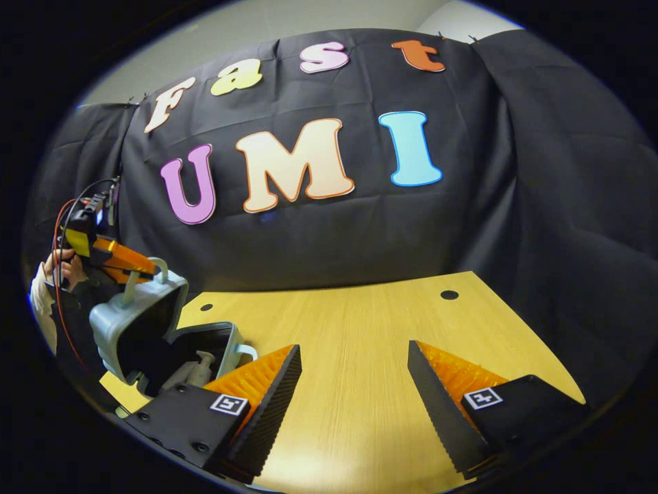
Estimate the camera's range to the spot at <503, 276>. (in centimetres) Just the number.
69.8
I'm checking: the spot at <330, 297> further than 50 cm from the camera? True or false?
True
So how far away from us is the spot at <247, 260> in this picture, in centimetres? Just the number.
78.4
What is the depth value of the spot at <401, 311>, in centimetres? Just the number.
58.2
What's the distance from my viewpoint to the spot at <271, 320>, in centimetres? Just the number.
64.3
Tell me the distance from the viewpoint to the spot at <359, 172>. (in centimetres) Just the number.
66.5
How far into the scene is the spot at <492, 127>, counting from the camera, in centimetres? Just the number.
53.9
